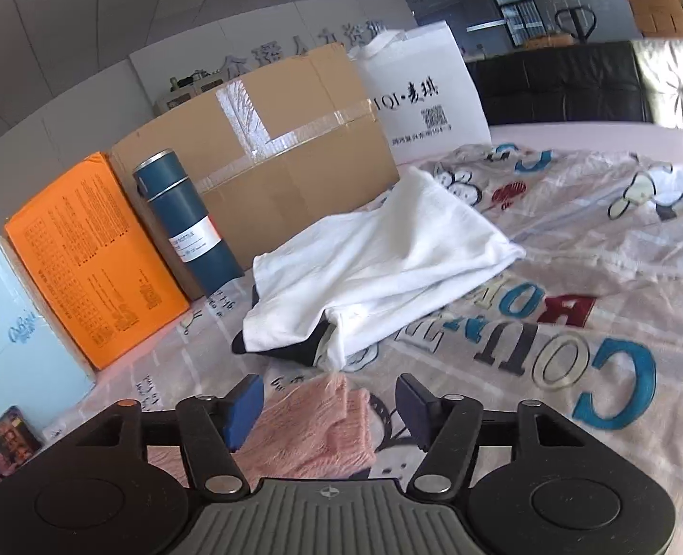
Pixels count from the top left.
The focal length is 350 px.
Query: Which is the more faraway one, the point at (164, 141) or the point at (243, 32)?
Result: the point at (243, 32)
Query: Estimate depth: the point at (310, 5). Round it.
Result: 3.9 m
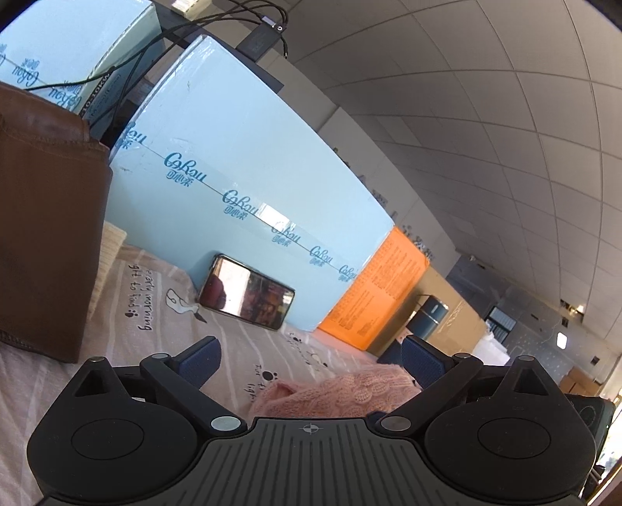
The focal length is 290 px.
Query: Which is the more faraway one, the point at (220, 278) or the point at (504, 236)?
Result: the point at (504, 236)
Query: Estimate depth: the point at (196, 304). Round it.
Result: 0.3 m
